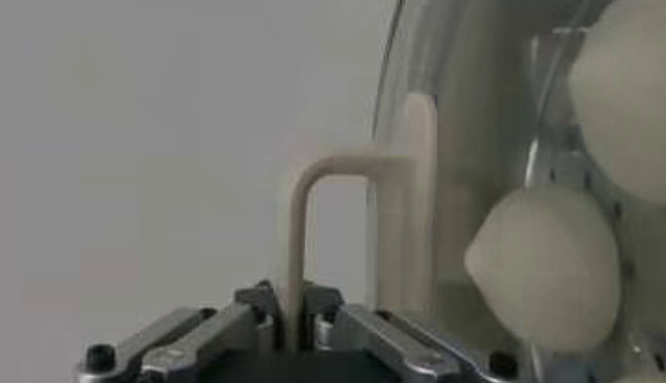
Along the camera's viewing axis, point <159, 47> is 48.6 centimeters out.
Along the camera's viewing axis, point <153, 311> is 52.2 centimeters out.
Along the camera's viewing axis, point <136, 190> is 50.4 centimeters out.
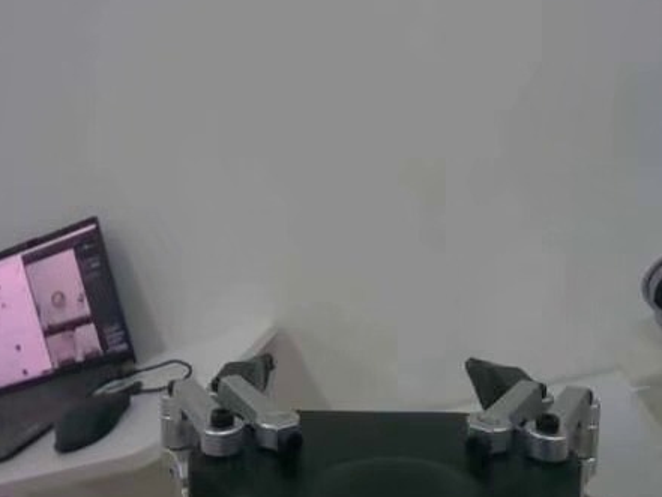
Along the camera's viewing axis, point <632, 490> is 47.5 centimeters out.
Along the camera's viewing axis, point <610, 317> is 66.7 centimeters out.
Along the camera's viewing axis, point <466, 33> is 64.7 centimeters out.
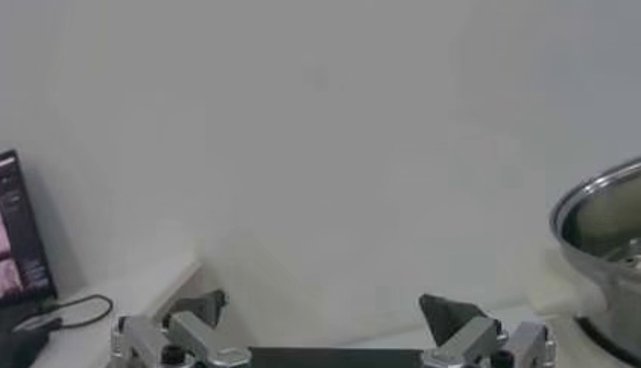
Along the camera's viewing axis, point <101, 266> is 83.2 centimeters out.
Along the camera's viewing axis, point <166, 66> is 74.6 centimeters out.
Along the camera's viewing axis, point <287, 335> is 80.3 centimeters out.
